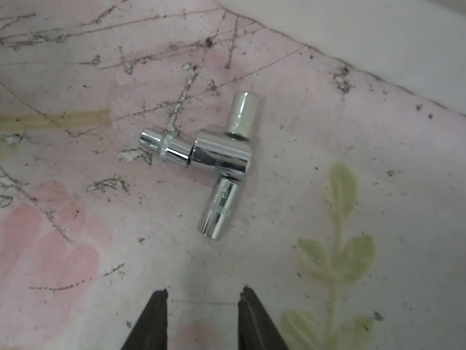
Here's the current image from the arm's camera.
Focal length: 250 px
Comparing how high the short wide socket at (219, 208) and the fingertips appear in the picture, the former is higher.
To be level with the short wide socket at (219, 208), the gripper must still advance 3.1 centimeters.
